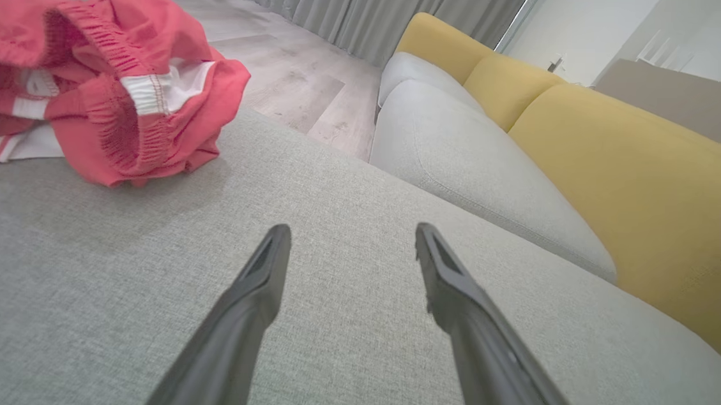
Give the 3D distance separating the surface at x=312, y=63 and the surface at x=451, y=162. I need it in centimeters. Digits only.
196.6

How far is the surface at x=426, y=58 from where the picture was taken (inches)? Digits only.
104.1

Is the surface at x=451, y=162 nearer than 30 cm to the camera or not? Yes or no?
no

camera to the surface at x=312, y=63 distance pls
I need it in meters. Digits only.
2.313

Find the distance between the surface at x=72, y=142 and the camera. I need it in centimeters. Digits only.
18.6

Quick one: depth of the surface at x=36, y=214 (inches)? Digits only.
6.5

